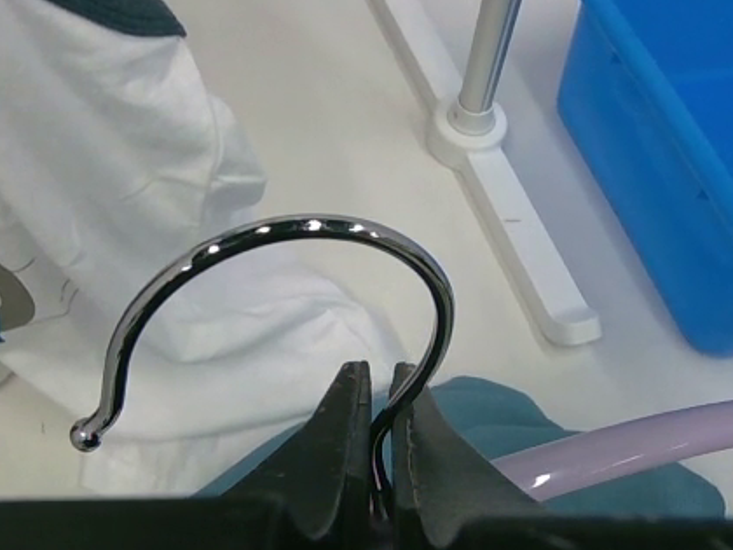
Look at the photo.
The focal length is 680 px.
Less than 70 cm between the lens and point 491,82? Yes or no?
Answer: Yes.
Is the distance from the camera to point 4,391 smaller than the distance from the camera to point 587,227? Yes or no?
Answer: Yes.
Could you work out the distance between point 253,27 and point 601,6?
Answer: 27.8 cm.
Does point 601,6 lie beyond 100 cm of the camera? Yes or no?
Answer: No.
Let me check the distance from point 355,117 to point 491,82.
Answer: 11.4 cm.
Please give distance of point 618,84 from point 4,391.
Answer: 42.0 cm.
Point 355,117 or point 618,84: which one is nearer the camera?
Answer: Point 618,84.
